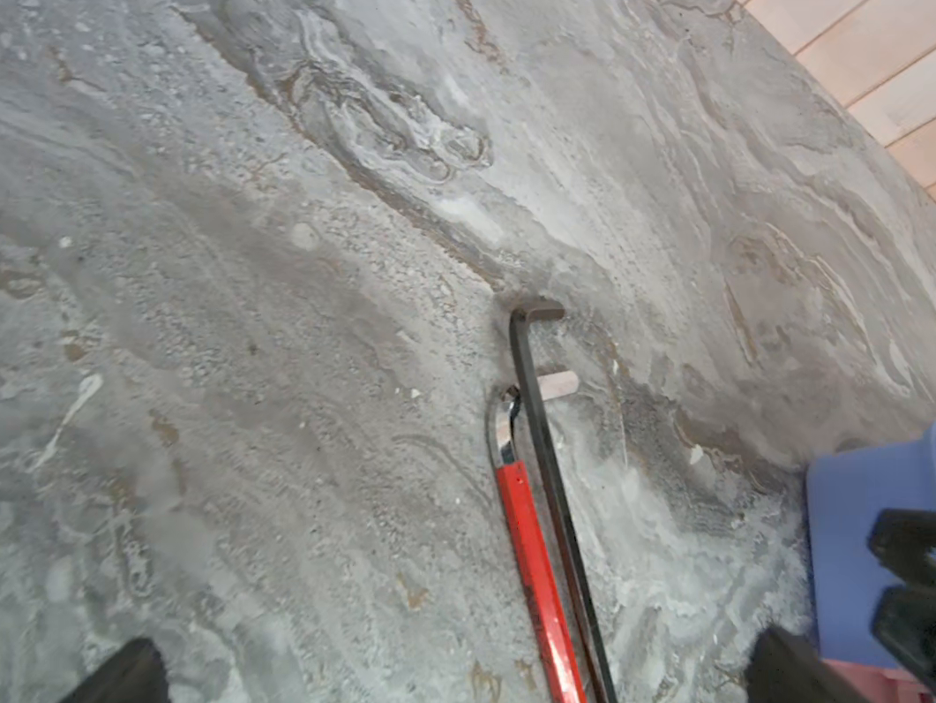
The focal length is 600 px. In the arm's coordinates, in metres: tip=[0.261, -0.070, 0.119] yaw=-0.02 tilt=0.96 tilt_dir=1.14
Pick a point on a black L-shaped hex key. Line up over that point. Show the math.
Black L-shaped hex key: pixel (539, 312)
Where the gripper would land: (272, 629)
Gap right in the image ≈ 0.110 m
Gap up in the image ≈ 0.120 m
Image right, in the arm's axes = (cos(yaw), sin(yaw)) = (cos(-0.02), sin(-0.02)) = (1.000, -0.020)
Image up, in the arm's axes = (-sin(yaw), cos(yaw)) = (0.020, 1.000)
Move = gap right × image right + gap up × image up = 0.110 × (1.000, -0.020) + 0.120 × (0.020, 1.000) = (0.112, 0.118) m
Goal = tip + move = (0.261, -0.070) + (0.112, 0.118) = (0.373, 0.048) m
Length of the move = √(0.112² + 0.118²) = 0.163 m
Lined up to begin with (within 0.02 m)? 0.163 ≥ 0.02, so no
